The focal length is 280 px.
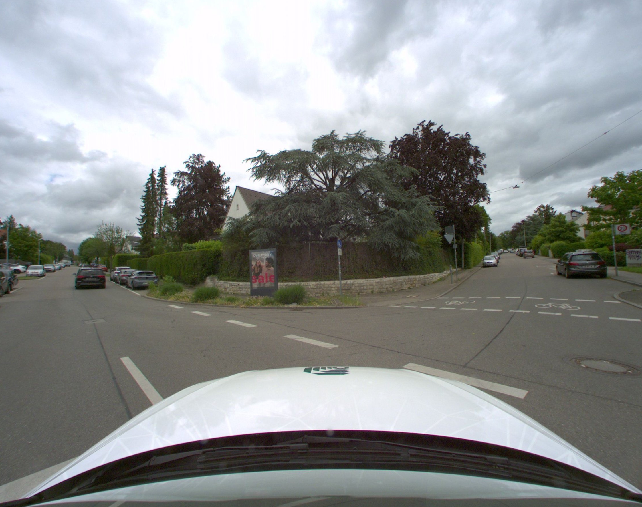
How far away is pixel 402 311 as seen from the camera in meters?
9.24

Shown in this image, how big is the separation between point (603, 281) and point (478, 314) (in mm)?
12142

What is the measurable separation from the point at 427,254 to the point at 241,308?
56.3 ft

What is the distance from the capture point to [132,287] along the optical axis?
66.6 ft

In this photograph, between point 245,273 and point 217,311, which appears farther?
point 245,273

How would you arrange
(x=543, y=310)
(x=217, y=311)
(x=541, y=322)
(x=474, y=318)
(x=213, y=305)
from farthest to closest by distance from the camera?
1. (x=213, y=305)
2. (x=217, y=311)
3. (x=543, y=310)
4. (x=474, y=318)
5. (x=541, y=322)

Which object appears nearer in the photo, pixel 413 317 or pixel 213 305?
pixel 413 317

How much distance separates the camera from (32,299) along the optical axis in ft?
49.9

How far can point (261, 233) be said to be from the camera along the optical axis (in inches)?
626

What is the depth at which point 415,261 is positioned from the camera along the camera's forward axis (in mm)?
20096

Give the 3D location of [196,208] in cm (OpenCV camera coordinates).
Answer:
(-2033, -727, 4556)

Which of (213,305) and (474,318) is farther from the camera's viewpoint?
(213,305)

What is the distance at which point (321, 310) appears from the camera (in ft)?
33.9

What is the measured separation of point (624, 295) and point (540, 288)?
3.48 metres

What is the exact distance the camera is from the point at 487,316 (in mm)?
7615

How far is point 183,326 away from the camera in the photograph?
753 cm

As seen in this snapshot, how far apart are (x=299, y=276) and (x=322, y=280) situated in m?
1.72

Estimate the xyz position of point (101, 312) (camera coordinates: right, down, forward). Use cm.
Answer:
(-841, 224, 1065)

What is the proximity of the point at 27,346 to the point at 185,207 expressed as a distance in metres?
40.6

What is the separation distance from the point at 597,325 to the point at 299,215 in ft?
41.5

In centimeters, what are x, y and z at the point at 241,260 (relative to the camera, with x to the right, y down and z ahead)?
(-534, 45, 1856)

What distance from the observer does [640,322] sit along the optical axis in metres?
6.16

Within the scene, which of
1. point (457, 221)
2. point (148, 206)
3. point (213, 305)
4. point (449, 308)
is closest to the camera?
point (449, 308)
